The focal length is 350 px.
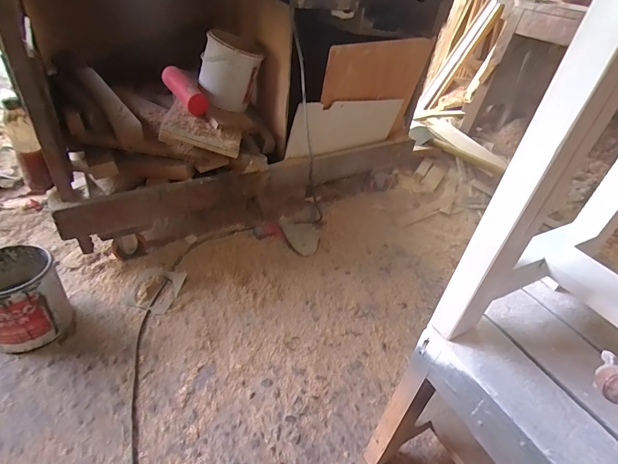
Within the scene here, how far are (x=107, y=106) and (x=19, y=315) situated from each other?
583 millimetres

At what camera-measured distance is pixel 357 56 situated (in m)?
1.10

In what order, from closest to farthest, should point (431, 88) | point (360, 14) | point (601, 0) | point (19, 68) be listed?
1. point (601, 0)
2. point (19, 68)
3. point (360, 14)
4. point (431, 88)

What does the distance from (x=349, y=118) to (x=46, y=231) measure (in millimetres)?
1165

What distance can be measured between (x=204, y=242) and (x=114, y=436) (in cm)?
60.0

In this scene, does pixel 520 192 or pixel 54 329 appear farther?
pixel 54 329

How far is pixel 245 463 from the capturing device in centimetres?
72.8

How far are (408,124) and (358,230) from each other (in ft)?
1.63

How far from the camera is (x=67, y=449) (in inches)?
28.53

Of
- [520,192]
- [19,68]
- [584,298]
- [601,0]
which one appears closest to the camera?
[601,0]

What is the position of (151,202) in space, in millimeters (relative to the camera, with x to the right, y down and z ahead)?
(-461, -86, 1030)

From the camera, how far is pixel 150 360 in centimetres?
88.4

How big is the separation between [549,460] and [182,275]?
97.7 cm

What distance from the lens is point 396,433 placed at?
63.4 cm

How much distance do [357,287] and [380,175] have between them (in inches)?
24.77

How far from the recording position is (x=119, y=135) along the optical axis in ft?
3.38

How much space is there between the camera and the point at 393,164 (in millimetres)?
1478

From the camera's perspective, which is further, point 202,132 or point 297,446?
point 202,132

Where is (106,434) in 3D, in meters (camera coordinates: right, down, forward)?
(-0.429, 0.429, 0.747)

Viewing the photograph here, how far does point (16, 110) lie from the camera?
795 millimetres

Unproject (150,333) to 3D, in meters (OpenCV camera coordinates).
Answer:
(-0.428, 0.272, 0.948)

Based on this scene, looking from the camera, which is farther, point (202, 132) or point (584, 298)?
point (202, 132)

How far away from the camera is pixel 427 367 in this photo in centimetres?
51.0
